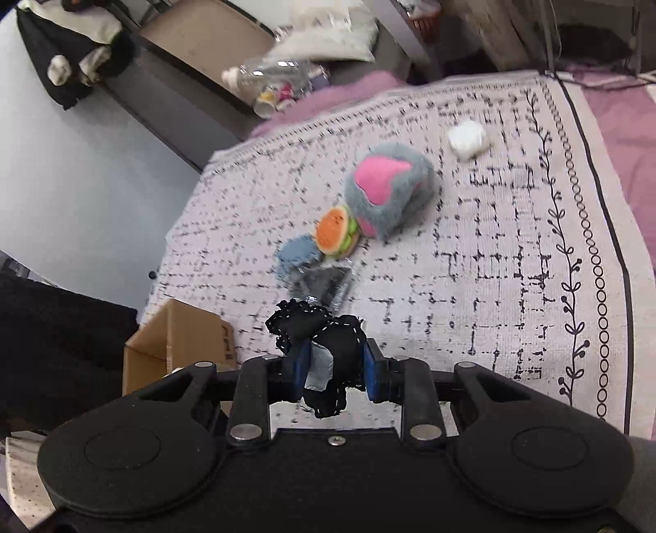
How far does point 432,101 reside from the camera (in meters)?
0.362

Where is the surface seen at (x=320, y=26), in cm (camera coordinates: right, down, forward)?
(-4.4, -69.6, 66.6)

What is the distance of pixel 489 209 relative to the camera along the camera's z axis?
0.272 m

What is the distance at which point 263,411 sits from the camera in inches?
2.58

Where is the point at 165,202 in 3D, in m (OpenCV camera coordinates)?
(-0.911, -0.369, 1.430)

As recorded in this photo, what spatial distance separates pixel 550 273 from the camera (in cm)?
21.7

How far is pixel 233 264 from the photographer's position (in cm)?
44.9

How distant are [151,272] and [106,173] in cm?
56.1

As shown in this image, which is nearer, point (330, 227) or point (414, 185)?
point (414, 185)

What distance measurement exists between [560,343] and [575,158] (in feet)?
0.673

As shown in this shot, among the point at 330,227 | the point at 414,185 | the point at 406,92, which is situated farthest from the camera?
the point at 406,92

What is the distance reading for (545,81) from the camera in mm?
283

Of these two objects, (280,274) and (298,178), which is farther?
(298,178)

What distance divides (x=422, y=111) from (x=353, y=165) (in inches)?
4.91

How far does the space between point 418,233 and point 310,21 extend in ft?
2.642

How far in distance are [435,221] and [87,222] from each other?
148.8 centimetres

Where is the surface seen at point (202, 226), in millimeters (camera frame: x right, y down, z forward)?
(-255, -85, 541)

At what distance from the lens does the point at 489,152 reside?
11.57 inches

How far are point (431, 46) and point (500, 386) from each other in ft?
2.298

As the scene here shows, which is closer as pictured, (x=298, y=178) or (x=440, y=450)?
(x=440, y=450)

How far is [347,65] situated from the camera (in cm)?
63.3

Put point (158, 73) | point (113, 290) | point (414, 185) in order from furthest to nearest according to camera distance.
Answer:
1. point (113, 290)
2. point (158, 73)
3. point (414, 185)

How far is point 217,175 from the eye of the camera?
1.973 ft
